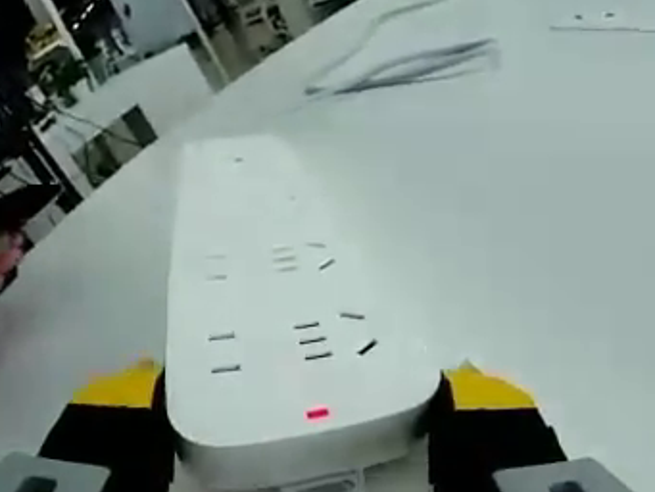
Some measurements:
What's the additional depth of the point at column 383, row 45 compared with the point at column 629, row 81 in cm? A rough figure will do. Just the number.
23
How far back from the point at column 340, row 344 is the point at column 431, row 235 along the optical axis in cm? A rough figure will do. Just the number.
8
I'd like the distance from the camera to the point at column 269, row 223. Give it in cm. A rough figure will do. Just the number.
16
Give me the range from the camera to the point at column 567, row 344. Give it in cm. A rough figure will do. Just the number.
12
distance camera the point at column 348, row 329
Give it in cm. A rough figure will do. Just the number.
11
How far apart are the point at column 348, row 329 and the point at column 431, row 235 in real space, point to point in cm? A rough figure will do. Just the number.
9
